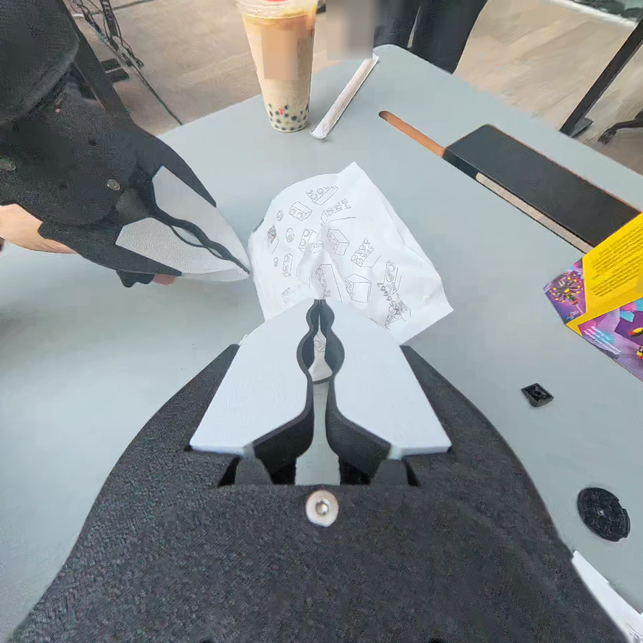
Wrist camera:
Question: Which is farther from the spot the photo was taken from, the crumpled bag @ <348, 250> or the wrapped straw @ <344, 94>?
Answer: wrapped straw

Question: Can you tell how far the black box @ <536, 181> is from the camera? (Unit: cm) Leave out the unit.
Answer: 34.5

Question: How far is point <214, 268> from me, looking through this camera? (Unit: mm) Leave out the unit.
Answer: 205

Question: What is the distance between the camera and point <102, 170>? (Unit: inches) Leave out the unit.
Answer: 6.2

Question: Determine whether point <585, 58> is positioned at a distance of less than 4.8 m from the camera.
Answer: yes

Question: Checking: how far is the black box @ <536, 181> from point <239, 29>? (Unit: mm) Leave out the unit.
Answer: 2990

